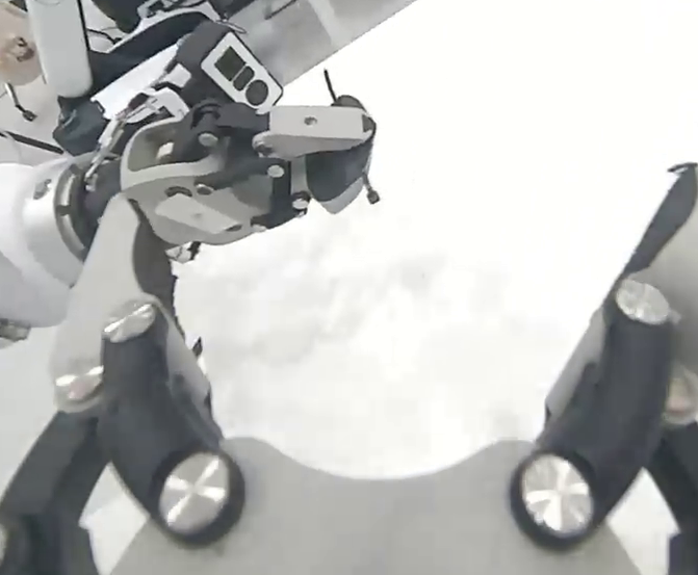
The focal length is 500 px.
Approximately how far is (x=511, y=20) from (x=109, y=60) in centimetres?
160.1

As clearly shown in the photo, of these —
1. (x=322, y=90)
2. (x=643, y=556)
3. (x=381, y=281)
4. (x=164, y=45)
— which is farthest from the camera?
(x=164, y=45)

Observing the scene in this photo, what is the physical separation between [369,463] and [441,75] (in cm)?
34.5

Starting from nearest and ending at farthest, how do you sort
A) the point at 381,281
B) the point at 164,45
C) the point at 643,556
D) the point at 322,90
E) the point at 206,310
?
the point at 643,556 → the point at 381,281 → the point at 206,310 → the point at 322,90 → the point at 164,45

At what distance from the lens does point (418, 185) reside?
391mm

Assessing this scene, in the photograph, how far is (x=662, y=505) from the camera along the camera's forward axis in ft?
0.82

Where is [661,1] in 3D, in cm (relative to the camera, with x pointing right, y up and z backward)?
(28.2, 25.3, -34.5)

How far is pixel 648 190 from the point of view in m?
0.30

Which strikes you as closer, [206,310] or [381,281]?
[381,281]

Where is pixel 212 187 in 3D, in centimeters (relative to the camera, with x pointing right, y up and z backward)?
(-5.9, 4.7, -21.1)

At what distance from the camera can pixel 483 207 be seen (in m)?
0.35

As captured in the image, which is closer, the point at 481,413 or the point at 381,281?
the point at 481,413

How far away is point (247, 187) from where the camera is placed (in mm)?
214

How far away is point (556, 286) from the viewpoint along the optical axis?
309 millimetres

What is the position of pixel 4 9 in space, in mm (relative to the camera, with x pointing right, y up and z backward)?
(-1625, 1321, -2092)

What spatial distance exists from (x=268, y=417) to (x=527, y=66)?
367 millimetres

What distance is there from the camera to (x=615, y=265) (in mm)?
295

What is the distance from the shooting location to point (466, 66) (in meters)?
0.42

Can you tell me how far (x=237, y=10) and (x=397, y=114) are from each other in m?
2.04

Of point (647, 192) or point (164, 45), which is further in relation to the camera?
point (164, 45)

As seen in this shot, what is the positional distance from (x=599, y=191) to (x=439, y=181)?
0.411 feet

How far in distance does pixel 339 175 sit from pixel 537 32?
1.074 feet

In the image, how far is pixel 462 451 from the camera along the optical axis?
304 millimetres
